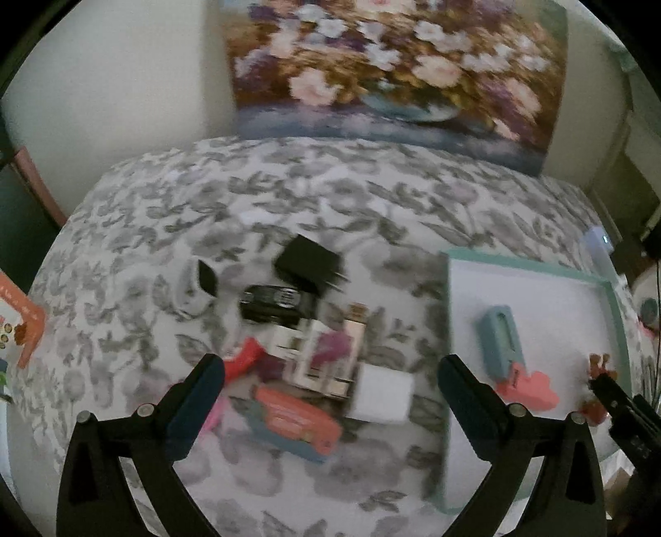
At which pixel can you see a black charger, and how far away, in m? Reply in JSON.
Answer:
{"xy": [308, 262], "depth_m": 0.224}

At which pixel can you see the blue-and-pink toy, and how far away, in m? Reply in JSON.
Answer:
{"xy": [502, 341], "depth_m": 0.179}

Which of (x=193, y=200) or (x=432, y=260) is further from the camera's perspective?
(x=193, y=200)

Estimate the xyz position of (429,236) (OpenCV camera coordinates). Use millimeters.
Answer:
(110, -52, 262)

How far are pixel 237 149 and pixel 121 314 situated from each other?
1.101 ft

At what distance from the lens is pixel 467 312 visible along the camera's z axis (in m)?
0.21

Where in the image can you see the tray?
(448,322)

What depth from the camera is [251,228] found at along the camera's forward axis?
0.28m

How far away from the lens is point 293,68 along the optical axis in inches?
11.73

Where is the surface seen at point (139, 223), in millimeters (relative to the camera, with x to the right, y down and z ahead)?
(-306, -97, 316)

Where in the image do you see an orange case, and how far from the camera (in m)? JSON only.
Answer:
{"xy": [296, 417], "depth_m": 0.161}

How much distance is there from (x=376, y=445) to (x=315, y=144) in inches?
16.55

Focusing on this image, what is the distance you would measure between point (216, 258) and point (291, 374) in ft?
0.55

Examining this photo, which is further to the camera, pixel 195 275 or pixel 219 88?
pixel 219 88

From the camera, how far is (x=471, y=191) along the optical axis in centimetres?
30.5

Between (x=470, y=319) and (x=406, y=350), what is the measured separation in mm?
70

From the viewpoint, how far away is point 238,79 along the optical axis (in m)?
0.32

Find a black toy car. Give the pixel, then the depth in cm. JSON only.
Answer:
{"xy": [273, 305], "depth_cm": 20.5}

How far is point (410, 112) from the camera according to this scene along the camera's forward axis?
0.33 meters

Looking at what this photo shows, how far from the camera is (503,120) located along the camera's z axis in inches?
11.16

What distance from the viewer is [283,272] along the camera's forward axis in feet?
0.74

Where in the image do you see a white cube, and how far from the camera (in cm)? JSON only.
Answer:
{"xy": [382, 393], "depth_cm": 16.1}

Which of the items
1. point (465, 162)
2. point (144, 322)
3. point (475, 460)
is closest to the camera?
point (475, 460)
